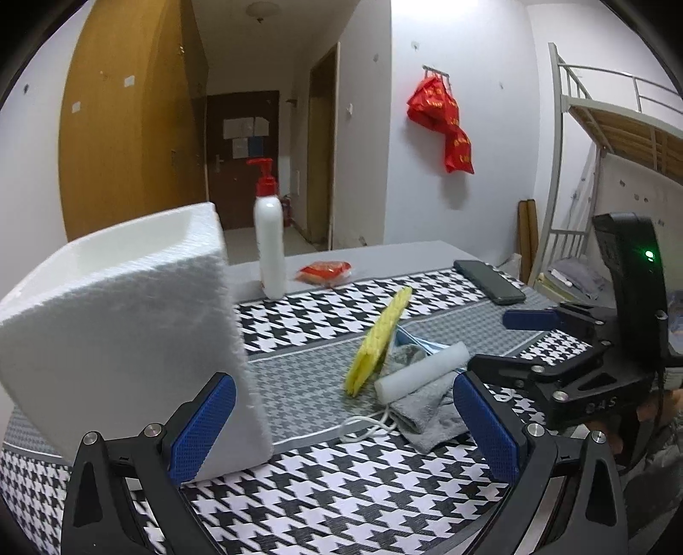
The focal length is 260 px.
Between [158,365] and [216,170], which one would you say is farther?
[216,170]

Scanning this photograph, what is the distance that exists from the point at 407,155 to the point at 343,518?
151.1 cm

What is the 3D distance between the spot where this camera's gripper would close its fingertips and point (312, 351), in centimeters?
16.0

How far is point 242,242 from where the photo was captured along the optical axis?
9.971 ft

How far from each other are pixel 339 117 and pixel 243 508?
7.141ft

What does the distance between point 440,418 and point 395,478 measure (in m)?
0.066

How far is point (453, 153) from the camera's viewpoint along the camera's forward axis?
4.183ft

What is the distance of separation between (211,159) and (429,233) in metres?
3.141

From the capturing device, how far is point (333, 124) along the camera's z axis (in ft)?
5.948

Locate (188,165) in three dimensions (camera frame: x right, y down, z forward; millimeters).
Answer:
(-1479, -1261, 1956)

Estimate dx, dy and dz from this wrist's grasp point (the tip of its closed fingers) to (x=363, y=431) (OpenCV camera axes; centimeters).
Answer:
(1.6, 7.6, 6.7)

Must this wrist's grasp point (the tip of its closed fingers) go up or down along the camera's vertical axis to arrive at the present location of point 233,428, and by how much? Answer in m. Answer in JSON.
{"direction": "down", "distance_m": 0.042}

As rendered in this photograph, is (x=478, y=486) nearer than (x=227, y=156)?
Yes

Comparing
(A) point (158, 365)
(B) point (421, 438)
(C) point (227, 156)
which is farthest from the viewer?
(C) point (227, 156)

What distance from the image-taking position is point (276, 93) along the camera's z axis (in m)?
2.802

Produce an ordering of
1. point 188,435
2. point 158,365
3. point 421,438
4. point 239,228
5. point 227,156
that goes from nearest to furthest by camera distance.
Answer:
point 188,435 → point 158,365 → point 421,438 → point 227,156 → point 239,228

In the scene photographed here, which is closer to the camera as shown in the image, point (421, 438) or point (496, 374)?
point (496, 374)

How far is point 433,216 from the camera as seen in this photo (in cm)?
151.9

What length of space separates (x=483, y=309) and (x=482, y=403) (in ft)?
1.084

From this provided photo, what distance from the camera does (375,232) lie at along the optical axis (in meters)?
1.539

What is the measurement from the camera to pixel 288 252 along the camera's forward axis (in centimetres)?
270.2

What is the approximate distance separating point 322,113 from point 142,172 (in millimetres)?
2019

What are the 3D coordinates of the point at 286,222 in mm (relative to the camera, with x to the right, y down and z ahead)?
(-820, -1066, 3599)

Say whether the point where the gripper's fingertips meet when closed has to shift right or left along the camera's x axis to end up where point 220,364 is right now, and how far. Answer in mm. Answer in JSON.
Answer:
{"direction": "left", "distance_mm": 56}

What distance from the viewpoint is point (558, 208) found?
160.2 centimetres

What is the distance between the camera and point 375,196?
4.774 ft

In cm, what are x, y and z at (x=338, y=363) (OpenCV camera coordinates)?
(-0.5, 7.0, 26.9)
